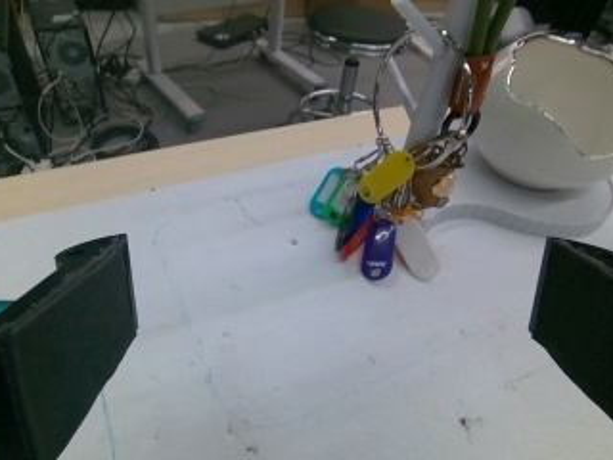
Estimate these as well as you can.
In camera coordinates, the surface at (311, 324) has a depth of 10.1 inches.
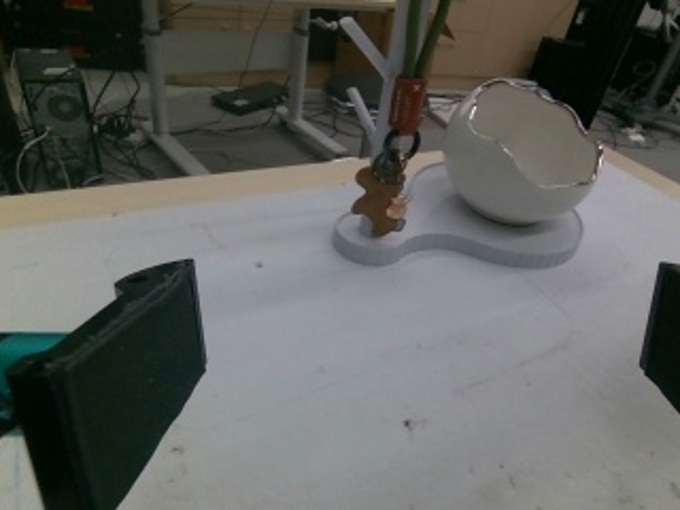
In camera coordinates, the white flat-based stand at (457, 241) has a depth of 14.8 inches.
